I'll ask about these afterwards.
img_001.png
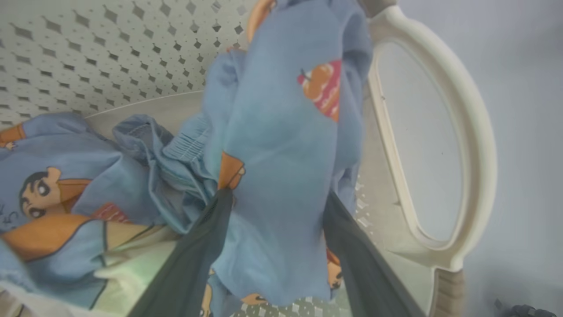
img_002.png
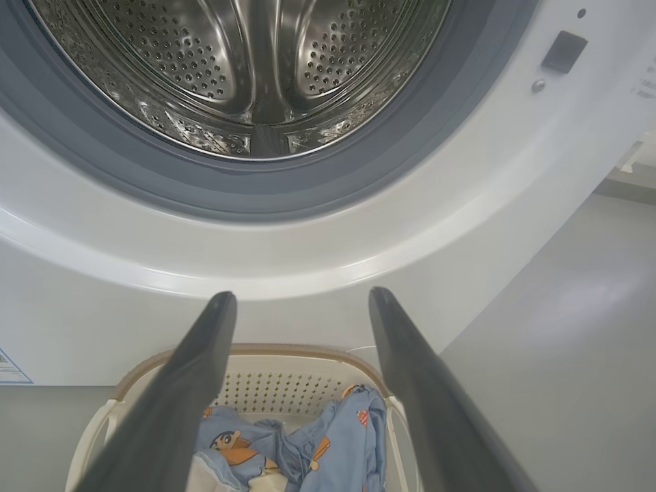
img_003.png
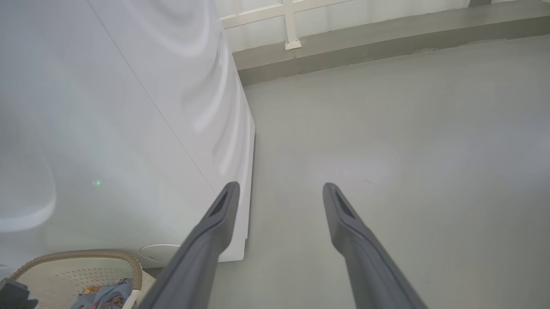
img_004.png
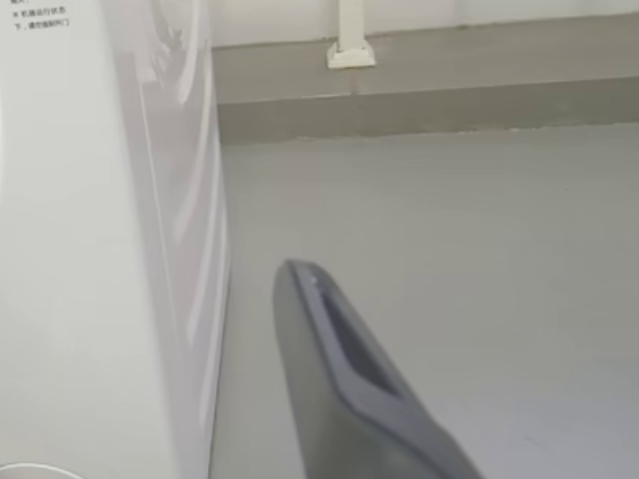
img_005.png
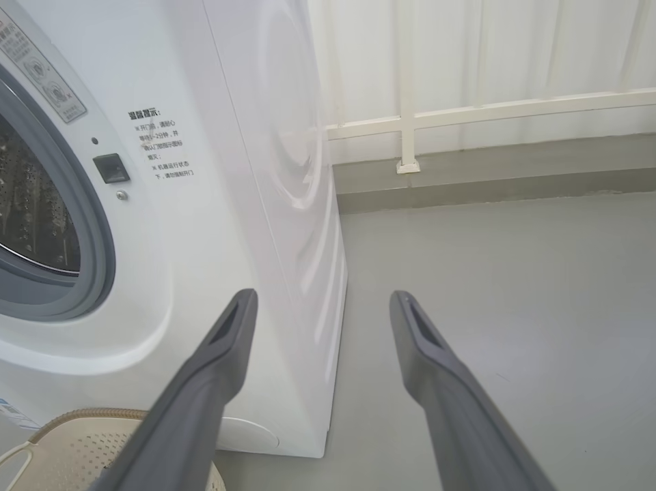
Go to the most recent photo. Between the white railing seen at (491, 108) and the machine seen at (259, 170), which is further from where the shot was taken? The white railing, by depth.
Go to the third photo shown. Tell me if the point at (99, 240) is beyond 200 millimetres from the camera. yes
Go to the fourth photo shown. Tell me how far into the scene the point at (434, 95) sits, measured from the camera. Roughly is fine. Depth: 1303 millimetres.
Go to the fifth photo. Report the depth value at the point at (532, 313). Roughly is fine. The camera is 692 millimetres from the point at (532, 313).
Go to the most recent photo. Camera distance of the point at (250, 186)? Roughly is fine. About 280 millimetres.
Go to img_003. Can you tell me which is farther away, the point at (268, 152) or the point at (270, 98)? The point at (270, 98) is the more distant one.
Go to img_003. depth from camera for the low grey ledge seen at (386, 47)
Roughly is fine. Close to 882 millimetres.
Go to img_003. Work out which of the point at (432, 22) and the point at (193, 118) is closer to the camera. Looks like the point at (193, 118).
